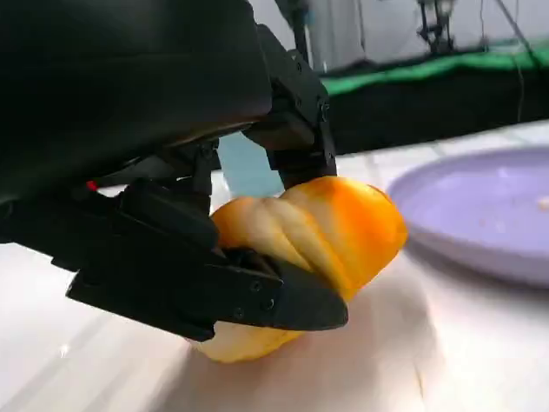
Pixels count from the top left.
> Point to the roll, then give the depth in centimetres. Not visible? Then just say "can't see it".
x=330, y=227, 12 centimetres
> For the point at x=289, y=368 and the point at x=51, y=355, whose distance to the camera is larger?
the point at x=51, y=355
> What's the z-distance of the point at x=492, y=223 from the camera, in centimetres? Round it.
21 centimetres
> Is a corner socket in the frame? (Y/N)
N
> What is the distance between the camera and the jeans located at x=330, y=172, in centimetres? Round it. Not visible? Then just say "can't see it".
can't see it
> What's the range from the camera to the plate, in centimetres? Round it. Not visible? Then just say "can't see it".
24 centimetres
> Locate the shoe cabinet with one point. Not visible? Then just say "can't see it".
can't see it
